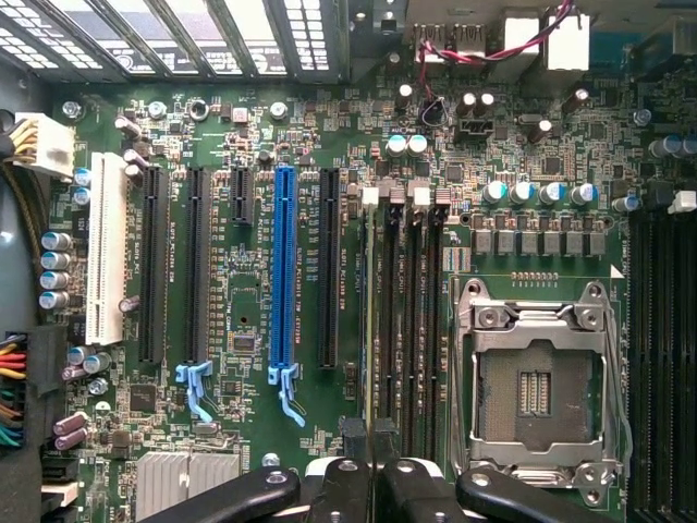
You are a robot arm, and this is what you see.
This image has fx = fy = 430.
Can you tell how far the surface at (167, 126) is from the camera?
The depth is 20.5 cm.
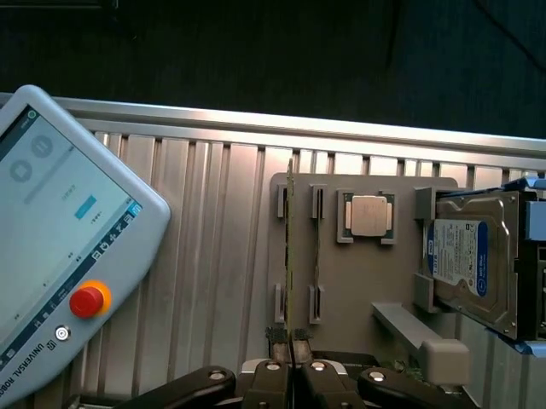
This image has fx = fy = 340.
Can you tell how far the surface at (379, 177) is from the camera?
The depth is 37.6 cm.
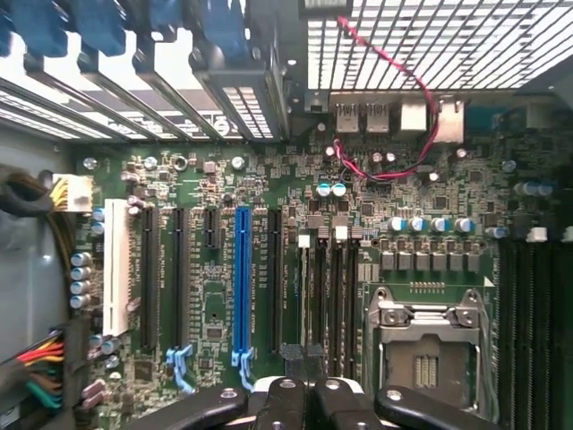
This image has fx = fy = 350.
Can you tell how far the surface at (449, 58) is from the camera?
The depth is 15.1 cm.
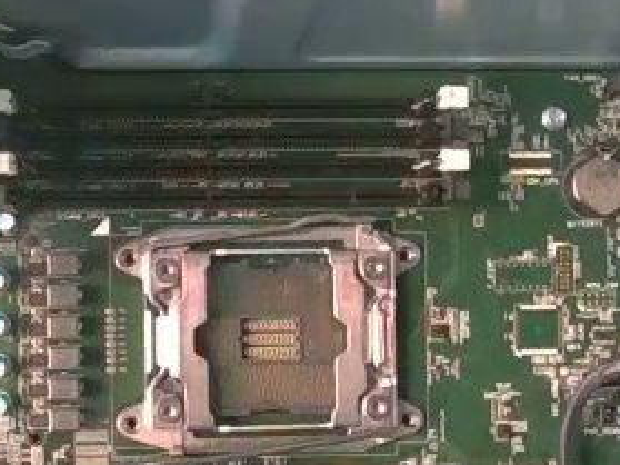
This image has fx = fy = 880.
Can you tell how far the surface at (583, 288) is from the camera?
The depth is 31.7 cm.
